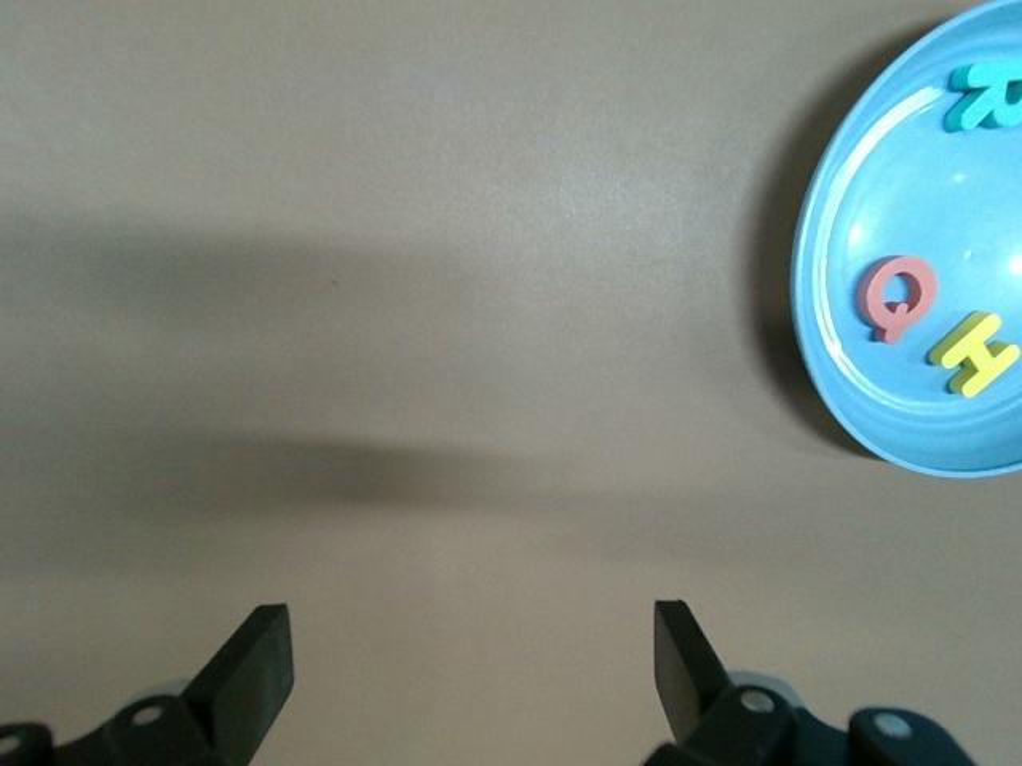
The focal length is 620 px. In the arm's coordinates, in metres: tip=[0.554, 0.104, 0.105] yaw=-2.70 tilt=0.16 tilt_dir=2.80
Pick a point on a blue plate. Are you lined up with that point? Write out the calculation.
Blue plate: pixel (906, 184)
Going straight down, the gripper lands at: (457, 466)
Offset right in the picture ≈ 0.194 m
Offset up in the picture ≈ 0.118 m
Picture right, in the arm's axes = (cos(yaw), sin(yaw)) = (cos(-2.70), sin(-2.70)) = (-0.904, -0.427)
Picture up, in the arm's axes = (-sin(yaw), cos(yaw)) = (0.427, -0.904)
Move = offset right × picture right + offset up × picture up = 0.194 × (-0.904, -0.427) + 0.118 × (0.427, -0.904) = (-0.125, -0.190) m
New position = tip + move = (0.554, 0.104) + (-0.125, -0.190) = (0.429, -0.086) m
Distance to move = √((-0.125)² + (-0.190)²) = 0.227 m
Lined up (within 0.02 m)? 0.227 ≥ 0.02, so no
